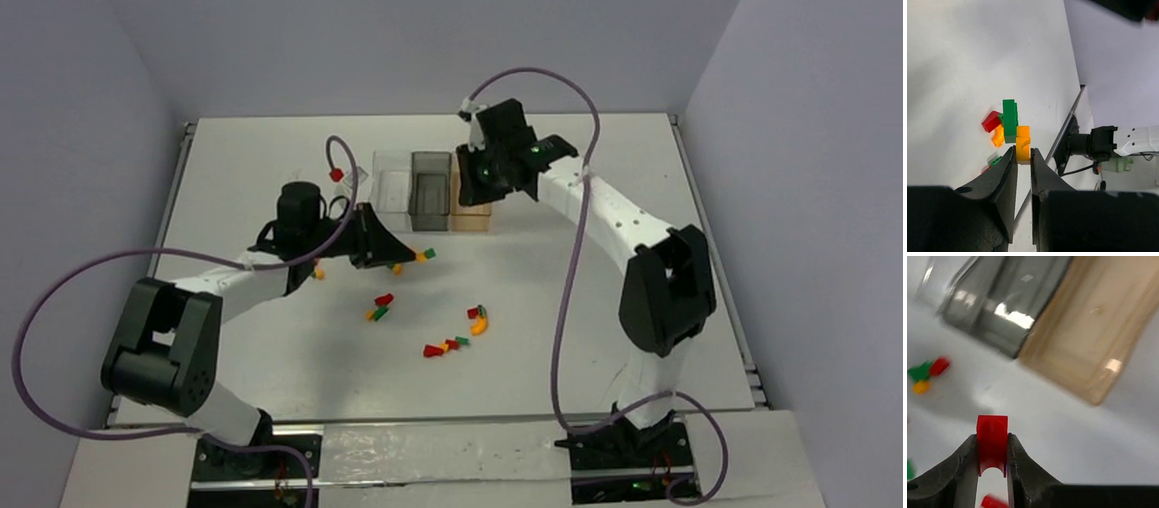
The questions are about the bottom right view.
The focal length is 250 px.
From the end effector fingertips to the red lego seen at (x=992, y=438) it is 18 millimeters.
